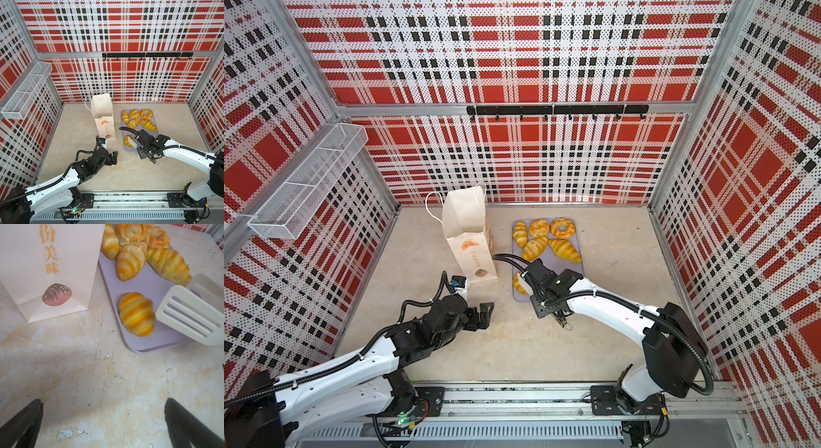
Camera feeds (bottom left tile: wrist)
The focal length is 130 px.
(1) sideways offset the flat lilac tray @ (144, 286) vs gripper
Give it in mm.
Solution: right: 108 mm
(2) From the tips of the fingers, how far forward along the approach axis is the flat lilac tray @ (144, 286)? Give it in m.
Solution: 0.272 m
